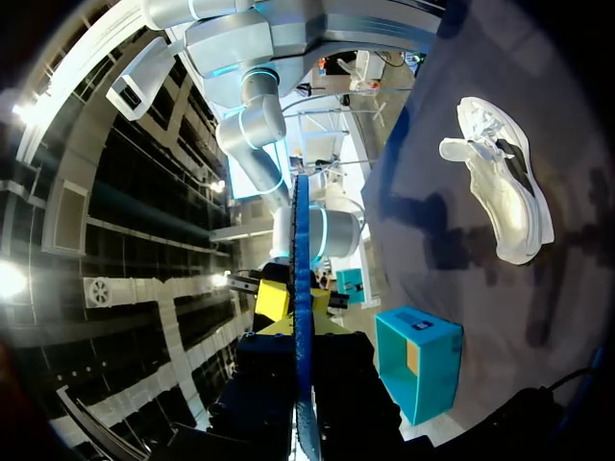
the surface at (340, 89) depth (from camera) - 238.3 cm
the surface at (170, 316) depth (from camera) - 409.3 cm
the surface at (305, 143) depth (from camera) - 345.9 cm
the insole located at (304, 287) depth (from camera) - 8.0 cm
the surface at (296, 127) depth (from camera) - 326.5 cm
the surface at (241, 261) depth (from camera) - 717.3 cm
